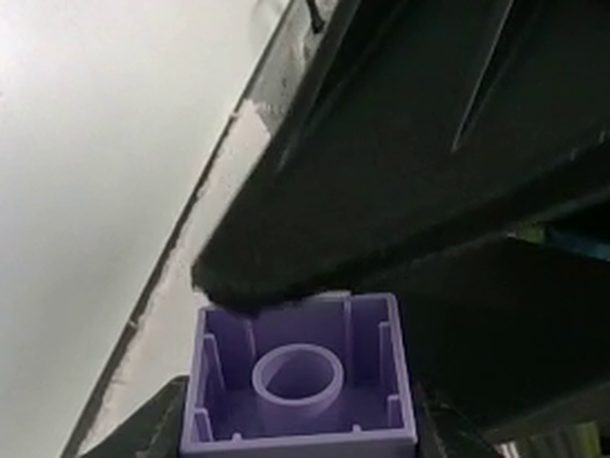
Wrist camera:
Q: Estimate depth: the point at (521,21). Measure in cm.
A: about 13.8 cm
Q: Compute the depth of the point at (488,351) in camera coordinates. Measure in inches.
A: about 6.6 in
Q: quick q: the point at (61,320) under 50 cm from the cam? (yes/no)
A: yes
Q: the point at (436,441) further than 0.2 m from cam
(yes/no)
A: no
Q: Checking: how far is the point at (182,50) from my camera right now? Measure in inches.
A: about 20.0 in
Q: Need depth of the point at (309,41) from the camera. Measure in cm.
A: about 63.2 cm
